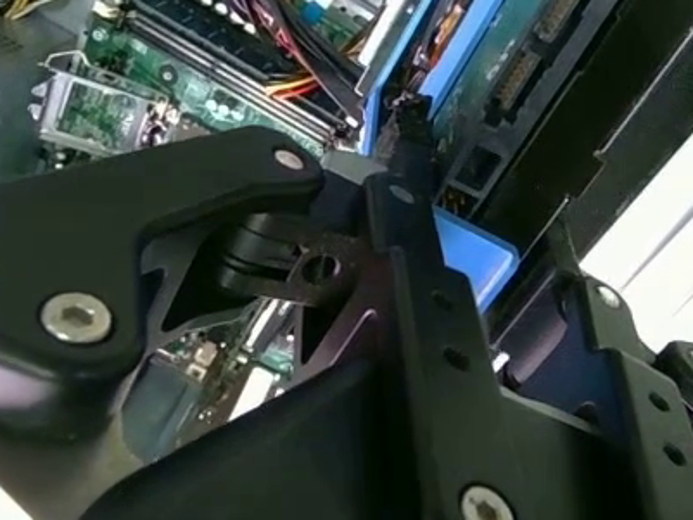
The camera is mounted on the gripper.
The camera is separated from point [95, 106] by 424 mm.
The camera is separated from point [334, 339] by 104 mm.
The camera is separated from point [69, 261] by 74 mm.
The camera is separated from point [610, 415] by 91 mm.
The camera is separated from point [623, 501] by 78 mm.
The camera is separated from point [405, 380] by 75 mm.
